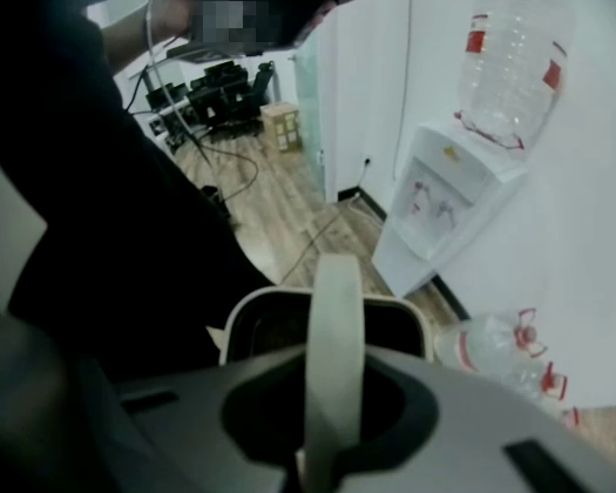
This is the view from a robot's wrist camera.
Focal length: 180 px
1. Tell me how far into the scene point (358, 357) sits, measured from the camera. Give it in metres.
about 0.075 metres
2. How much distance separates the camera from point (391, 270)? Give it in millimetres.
about 860 millimetres
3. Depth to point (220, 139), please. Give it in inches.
about 108.2 inches
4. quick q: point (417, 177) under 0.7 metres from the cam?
yes
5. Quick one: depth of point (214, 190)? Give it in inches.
about 52.8 inches
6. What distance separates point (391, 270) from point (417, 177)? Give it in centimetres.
about 52.3 centimetres
